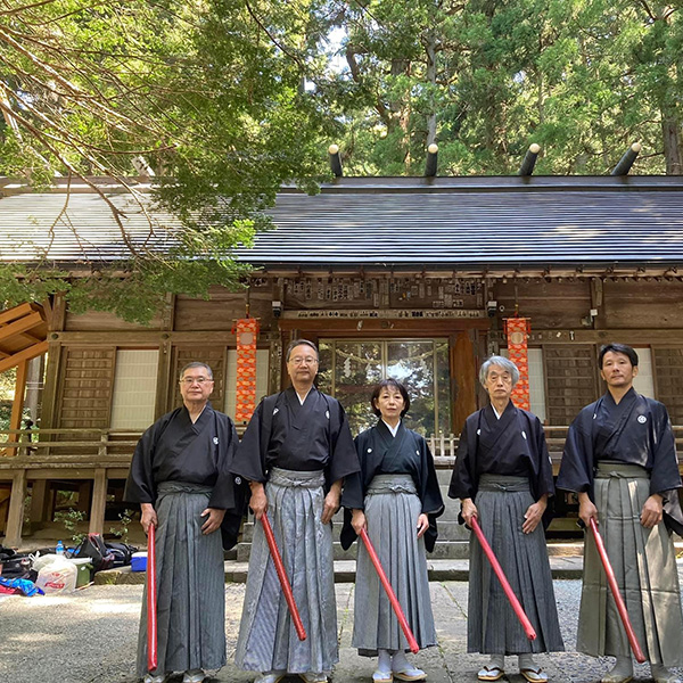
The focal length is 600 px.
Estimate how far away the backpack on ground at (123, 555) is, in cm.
637.1
